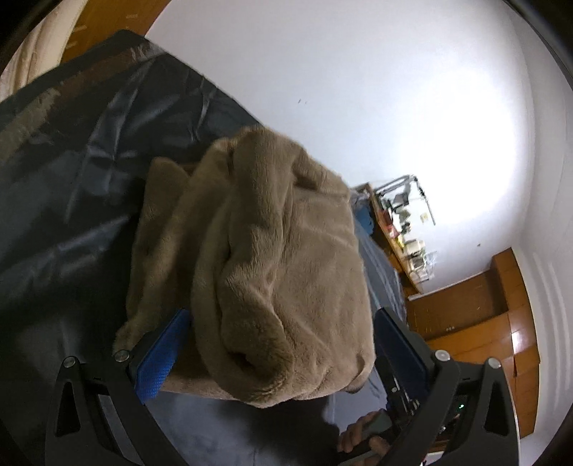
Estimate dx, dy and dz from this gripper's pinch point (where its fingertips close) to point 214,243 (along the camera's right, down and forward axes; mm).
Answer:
(-47, -36, 18)

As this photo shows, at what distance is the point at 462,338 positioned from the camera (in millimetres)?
2686

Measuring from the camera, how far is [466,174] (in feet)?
5.220

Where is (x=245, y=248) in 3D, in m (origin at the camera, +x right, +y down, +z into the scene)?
(-0.023, 0.002, 0.137)

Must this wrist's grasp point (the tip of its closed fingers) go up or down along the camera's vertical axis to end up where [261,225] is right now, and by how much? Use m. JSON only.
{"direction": "up", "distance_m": 0.048}

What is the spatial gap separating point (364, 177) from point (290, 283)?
1985 millimetres

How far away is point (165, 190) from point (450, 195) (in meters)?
2.605

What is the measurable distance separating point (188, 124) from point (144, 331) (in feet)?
0.874

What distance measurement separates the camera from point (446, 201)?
1935mm

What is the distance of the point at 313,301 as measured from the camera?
0.589 ft

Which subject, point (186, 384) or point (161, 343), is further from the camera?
point (186, 384)

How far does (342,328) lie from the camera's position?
0.188 metres

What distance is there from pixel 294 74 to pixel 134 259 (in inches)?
62.95

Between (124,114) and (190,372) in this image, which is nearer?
(190,372)

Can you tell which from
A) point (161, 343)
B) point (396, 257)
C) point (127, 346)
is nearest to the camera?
point (161, 343)

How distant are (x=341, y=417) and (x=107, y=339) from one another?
334 millimetres

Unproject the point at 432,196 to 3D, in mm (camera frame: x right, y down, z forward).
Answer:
(1578, -522, 1915)

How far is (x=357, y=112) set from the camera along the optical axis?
1378 mm

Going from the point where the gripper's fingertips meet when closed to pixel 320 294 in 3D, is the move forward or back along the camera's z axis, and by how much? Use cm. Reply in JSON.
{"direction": "forward", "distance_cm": 5.8}

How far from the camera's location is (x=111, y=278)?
5.18 inches

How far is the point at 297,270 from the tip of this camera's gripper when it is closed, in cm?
5.5

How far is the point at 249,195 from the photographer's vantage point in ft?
0.487

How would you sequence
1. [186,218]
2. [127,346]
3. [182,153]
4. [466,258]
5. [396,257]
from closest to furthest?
1. [127,346]
2. [186,218]
3. [182,153]
4. [396,257]
5. [466,258]

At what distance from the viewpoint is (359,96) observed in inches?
49.82

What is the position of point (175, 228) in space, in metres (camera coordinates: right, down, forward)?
(-0.082, -0.013, 0.155)

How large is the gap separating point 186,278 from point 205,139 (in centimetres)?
21.5

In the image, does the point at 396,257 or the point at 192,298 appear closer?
the point at 192,298
